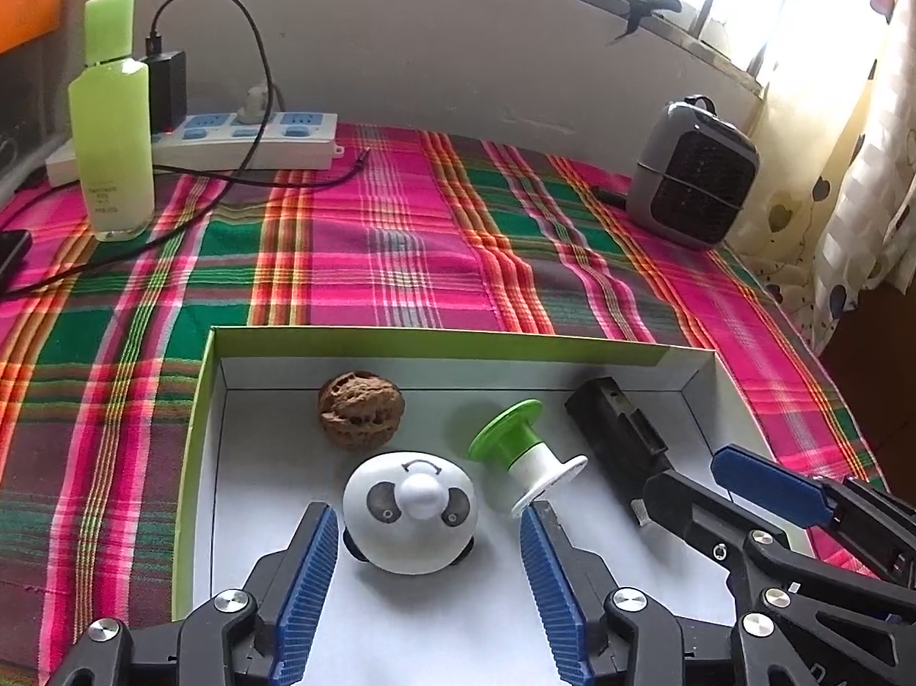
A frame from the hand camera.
In a per-half count of items, which half's total, left or right, does the power strip at (x=244, y=138) add to?

left

Were the wrist camera rolled upside down about its lens axis, would the walnut at (x=361, y=410) show up to the left or right of the green bottle at (x=110, y=119)?

left

Suppose the power strip at (x=244, y=138) leans over sideways onto the small grey heater at (x=693, y=171). Which side of the power strip at (x=244, y=138) should be propped, right or left, camera's view?

right

Were the photo printed and hung upside down on a wall, which of the green-and-white spool at (x=519, y=453) or the green bottle at (x=110, y=119) would be seen nearer the ceiling?

the green-and-white spool

To swap the places of the small grey heater at (x=693, y=171) and the green bottle at (x=110, y=119), which way in the image must the green bottle at (x=110, y=119) move, right or left?

right

